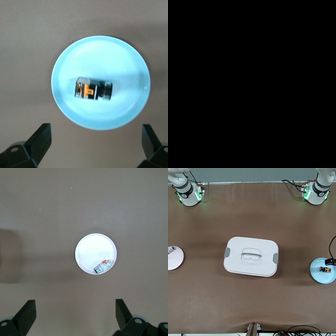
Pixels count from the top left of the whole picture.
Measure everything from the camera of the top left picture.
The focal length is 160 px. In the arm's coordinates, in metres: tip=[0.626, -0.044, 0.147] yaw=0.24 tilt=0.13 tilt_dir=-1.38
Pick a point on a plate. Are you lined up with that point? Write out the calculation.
Plate: pixel (133, 68)
Spot straight below the gripper: (101, 93)
Gap right in the picture: about 0.062 m
Gap up in the picture: about 0.043 m
Picture right, in the arm's axes = (cos(yaw), sin(yaw)) = (cos(0.24), sin(0.24)) = (0.971, 0.238)
Picture up, in the arm's axes = (-sin(yaw), cos(yaw)) = (-0.238, 0.971)
Move = gap right * picture right + gap up * picture up = 0.062 * (0.971, 0.238) + 0.043 * (-0.238, 0.971) = (0.050, 0.057) m
New position = tip + move = (0.626, -0.044) + (0.050, 0.057) = (0.676, 0.013) m
Length of the move = sqrt(0.050^2 + 0.057^2) = 0.076 m
Lined up (within 0.02 m)? 0.076 >= 0.02, so no
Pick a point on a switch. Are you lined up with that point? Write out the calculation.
Switch: pixel (93, 89)
Spot straight below the gripper: (101, 93)
Gap right in the picture: about -0.012 m
Gap up in the picture: about 0.009 m
Picture right, in the arm's axes = (cos(yaw), sin(yaw)) = (cos(0.24), sin(0.24)) = (0.971, 0.238)
Picture up, in the arm's axes = (-sin(yaw), cos(yaw)) = (-0.238, 0.971)
Move = gap right * picture right + gap up * picture up = -0.012 * (0.971, 0.238) + 0.009 * (-0.238, 0.971) = (-0.014, 0.006) m
New position = tip + move = (0.626, -0.044) + (-0.014, 0.006) = (0.612, -0.038) m
Length of the move = sqrt((-0.014)^2 + 0.006^2) = 0.015 m
Lined up (within 0.02 m)? 0.015 < 0.02, so yes
